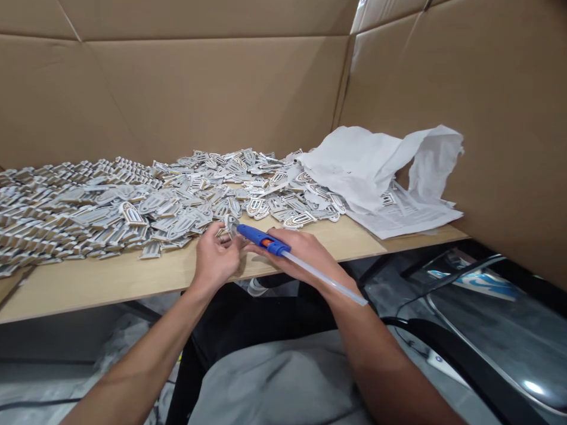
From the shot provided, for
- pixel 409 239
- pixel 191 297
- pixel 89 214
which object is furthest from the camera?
pixel 409 239

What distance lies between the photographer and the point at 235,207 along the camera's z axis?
455mm

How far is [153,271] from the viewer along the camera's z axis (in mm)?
295

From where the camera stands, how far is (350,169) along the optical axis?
0.429 m

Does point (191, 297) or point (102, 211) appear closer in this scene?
point (191, 297)

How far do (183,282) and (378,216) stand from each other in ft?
1.452

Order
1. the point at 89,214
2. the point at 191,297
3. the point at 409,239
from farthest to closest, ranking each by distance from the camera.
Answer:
the point at 409,239
the point at 89,214
the point at 191,297

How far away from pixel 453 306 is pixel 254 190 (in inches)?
51.86

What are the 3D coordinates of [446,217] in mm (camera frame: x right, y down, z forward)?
(320, 14, 444)

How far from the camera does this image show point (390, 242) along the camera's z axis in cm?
40.8

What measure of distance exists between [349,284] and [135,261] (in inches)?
14.13

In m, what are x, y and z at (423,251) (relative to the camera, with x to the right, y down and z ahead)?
(0.781, 0.301, 1.238)

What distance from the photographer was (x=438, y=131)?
411 mm

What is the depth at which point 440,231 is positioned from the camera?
438mm

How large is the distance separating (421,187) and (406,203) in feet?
0.204

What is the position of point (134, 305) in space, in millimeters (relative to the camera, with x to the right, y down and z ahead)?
(-487, 406, 538)

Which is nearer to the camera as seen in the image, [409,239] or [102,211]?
[102,211]

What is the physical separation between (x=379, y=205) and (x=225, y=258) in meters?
0.372

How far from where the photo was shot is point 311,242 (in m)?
0.272

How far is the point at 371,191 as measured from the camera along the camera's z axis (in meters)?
0.435

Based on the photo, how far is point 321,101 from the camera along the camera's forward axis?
721 mm

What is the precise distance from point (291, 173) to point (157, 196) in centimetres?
35.0
